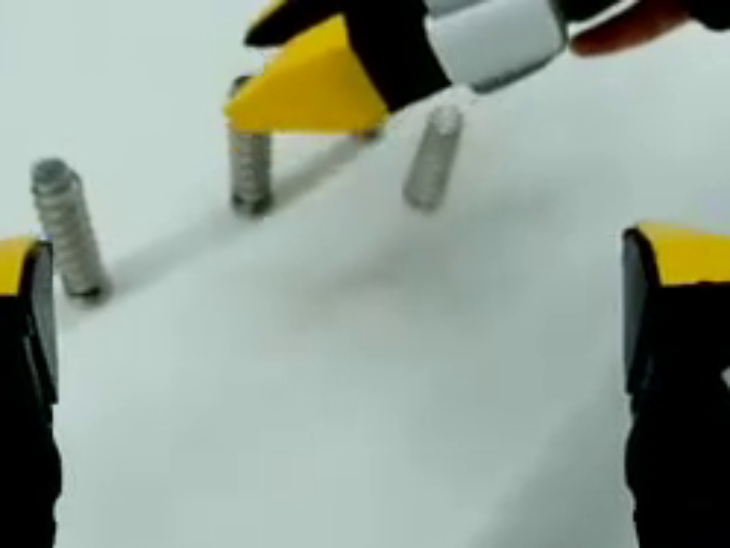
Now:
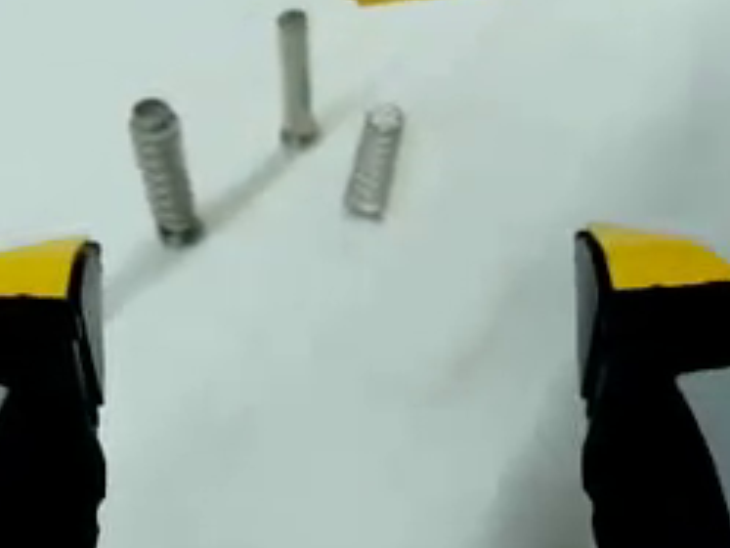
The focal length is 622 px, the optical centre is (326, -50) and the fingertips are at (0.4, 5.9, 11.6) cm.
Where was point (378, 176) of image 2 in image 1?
[436, 172]
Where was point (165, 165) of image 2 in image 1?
[251, 136]
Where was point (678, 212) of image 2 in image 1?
[721, 220]
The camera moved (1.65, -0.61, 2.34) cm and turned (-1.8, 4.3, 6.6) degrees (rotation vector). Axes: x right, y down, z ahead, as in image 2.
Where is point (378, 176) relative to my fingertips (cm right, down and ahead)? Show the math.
Same point in image 1: (436, 172)
Lens distortion: small
With the camera's turn undone = (436, 172) rotated by (1.8, -4.3, -6.6) degrees = (411, 137)
Parallax in y = 137 - 176 = -39 px
Pixels from centre = 137 - (-50) = 187 px
Depth = (focal length * move down - pixels from centre * move ahead) / parallax = (622 * (-0.61) - 187 * 2.34) / (-39) = (-379.42 - 437.58) / (-39) = -817 / (-39) = 20.9 cm
Right of the camera ≈ 1.8 cm
Down from the camera ≈ 8.0 cm
From the fingertips = (right, down, depth) - fingertips = (1.8, 8.0, 20.9) - (0.4, 5.9, 11.6) = (1.4, 2.1, 9.3) cm
Between the fingers? no
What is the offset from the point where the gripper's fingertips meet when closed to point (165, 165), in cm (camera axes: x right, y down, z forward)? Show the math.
Same point in image 1: (251, 136)
Lens distortion: too large to triangulate
Depth ≈ 18.3 cm
Right of the camera ≈ -5.1 cm
Down from the camera ≈ 6.8 cm
From the fingertips = (right, down, depth) - fingertips = (-5.1, 6.8, 18.3) - (0.4, 5.9, 11.6) = (-5.5, 0.9, 6.7) cm
Between the fingers? no
